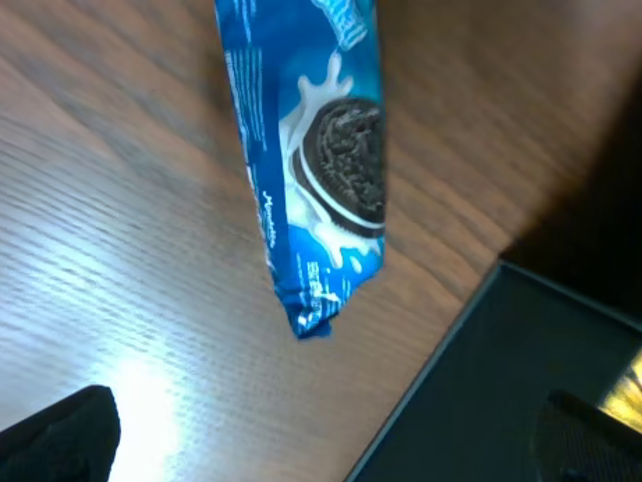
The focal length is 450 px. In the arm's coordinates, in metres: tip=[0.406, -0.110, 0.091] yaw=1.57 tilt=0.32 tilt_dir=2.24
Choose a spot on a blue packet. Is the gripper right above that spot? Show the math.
Blue packet: pixel (301, 55)
Where the gripper would land: (271, 299)
Offset right in the picture ≈ 0.010 m
Offset up in the picture ≈ 0.079 m
Picture right, in the arm's axes = (cos(yaw), sin(yaw)) = (cos(1.57), sin(1.57)) = (0.001, 1.000)
Picture up, in the arm's axes = (-sin(yaw), cos(yaw)) = (-1.000, 0.001)
Move = offset right × picture right + offset up × picture up = 0.010 × (0.001, 1.000) + 0.079 × (-1.000, 0.001) = (-0.079, 0.010) m
New position = tip + move = (0.406, -0.110) + (-0.079, 0.010) = (0.327, -0.100) m
Distance to move = √((-0.079)² + 0.010²) = 0.080 m
Lined up (within 0.02 m)? 0.080 ≥ 0.02, so no
